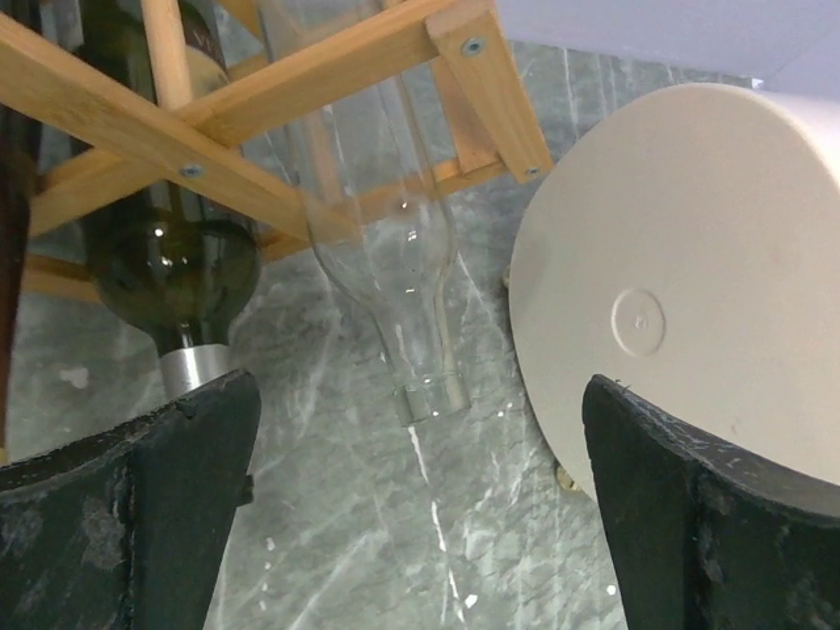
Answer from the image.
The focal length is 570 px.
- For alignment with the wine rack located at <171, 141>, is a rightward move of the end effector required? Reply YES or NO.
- NO
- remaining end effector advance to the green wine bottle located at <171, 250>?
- ~8.9 cm
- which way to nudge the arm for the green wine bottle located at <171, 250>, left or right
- left
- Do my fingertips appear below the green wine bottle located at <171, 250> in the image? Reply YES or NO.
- YES
